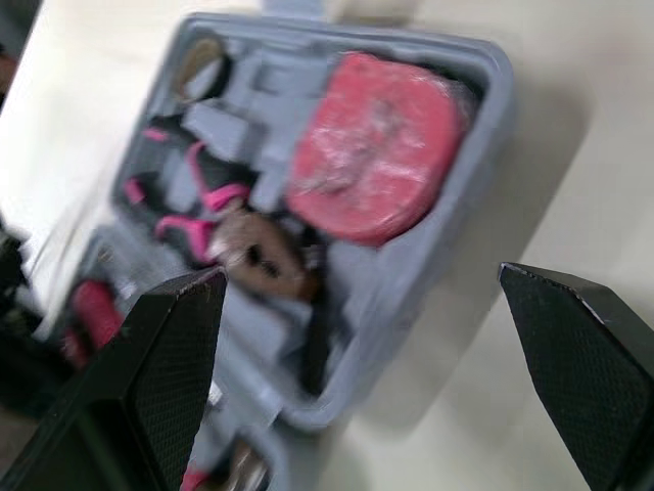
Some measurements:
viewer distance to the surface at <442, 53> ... 11.3 cm
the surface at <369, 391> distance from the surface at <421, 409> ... 1.8 cm
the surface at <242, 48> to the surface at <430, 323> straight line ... 16.5 cm
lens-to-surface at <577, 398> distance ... 7.0 cm
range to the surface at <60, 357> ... 23.3 cm
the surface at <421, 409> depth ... 11.8 cm
